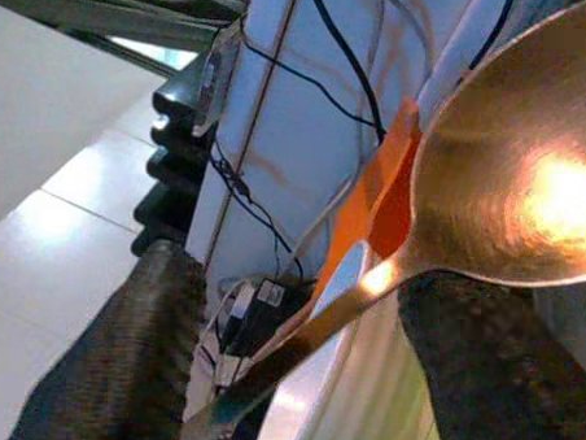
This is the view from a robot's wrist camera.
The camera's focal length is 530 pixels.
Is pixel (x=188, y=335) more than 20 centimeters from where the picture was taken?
Nope.
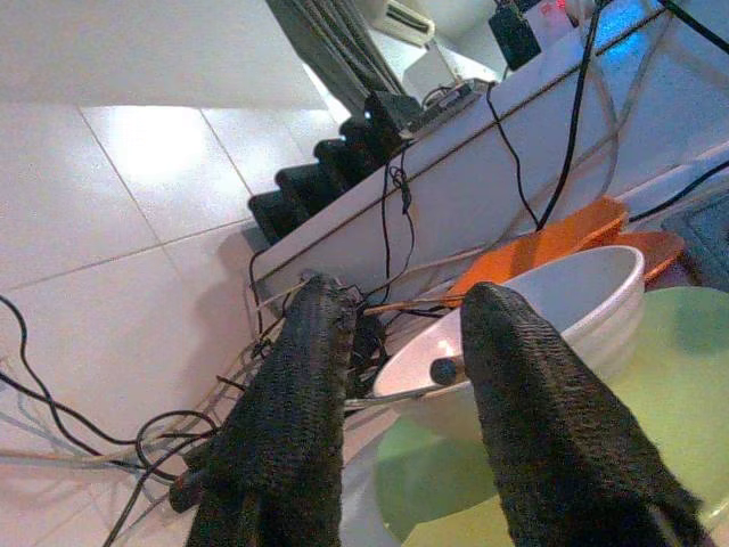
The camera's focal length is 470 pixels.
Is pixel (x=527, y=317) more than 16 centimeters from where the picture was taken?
Nope.
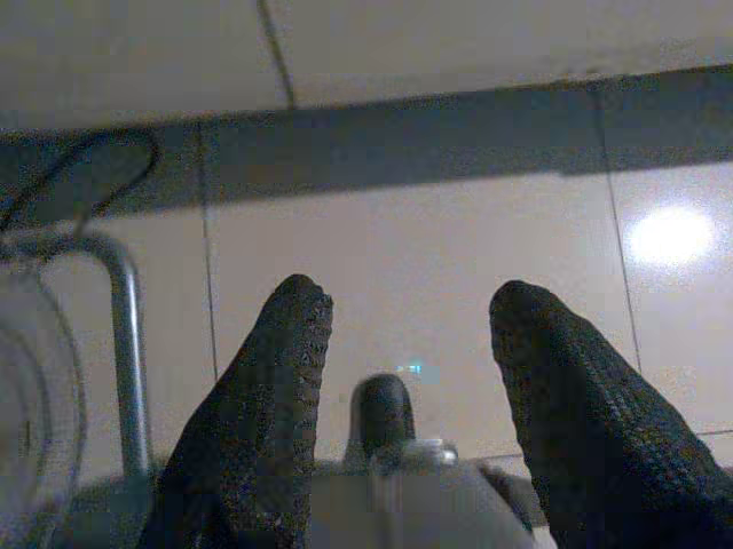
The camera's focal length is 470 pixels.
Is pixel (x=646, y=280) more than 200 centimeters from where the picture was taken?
Nope.
